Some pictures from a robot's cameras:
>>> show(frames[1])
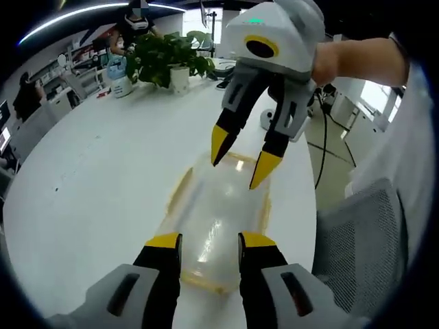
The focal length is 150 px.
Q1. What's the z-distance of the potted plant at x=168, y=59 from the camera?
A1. 39.9 cm

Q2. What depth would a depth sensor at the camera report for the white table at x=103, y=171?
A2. 25.7 cm

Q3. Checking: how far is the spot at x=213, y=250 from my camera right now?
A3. 18.8 cm

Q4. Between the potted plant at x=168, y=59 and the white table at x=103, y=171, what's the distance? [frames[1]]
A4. 43.1 cm

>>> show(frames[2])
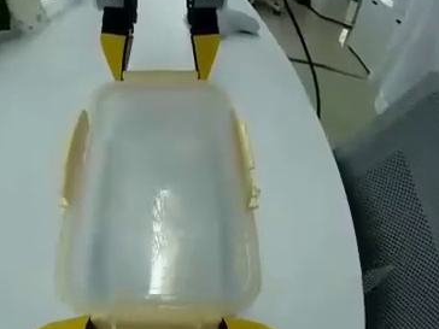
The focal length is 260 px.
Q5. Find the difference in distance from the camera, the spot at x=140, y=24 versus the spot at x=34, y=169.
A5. 19.3 cm

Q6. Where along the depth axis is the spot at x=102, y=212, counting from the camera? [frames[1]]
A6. 19.8 cm

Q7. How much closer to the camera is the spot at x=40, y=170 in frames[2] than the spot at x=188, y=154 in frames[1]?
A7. 9.8 cm

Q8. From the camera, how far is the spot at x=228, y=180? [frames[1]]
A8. 27.4 cm

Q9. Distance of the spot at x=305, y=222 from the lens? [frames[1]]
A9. 22.0 cm

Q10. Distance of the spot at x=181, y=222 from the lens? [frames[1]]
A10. 21.2 cm

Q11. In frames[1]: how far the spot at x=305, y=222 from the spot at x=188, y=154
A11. 27.7 cm

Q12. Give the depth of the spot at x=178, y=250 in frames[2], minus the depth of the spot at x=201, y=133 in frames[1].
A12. -19.2 cm

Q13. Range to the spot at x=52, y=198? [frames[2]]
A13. 19.7 cm

